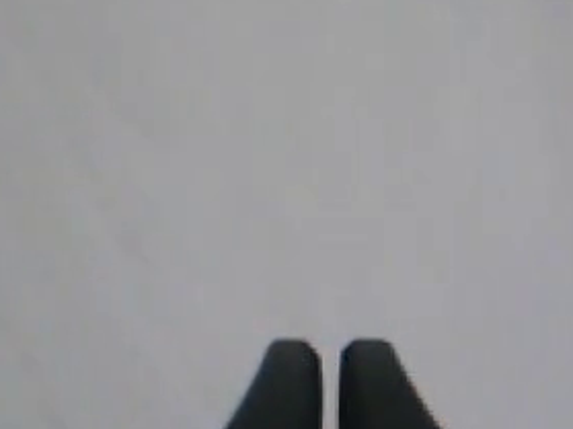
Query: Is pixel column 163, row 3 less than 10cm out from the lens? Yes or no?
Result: No.
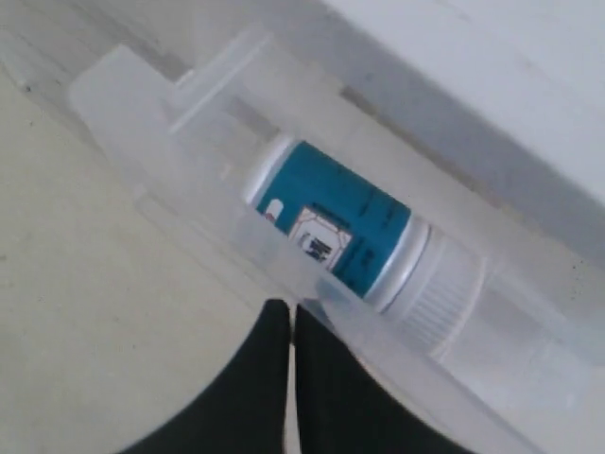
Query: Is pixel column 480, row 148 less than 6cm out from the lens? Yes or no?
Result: No.
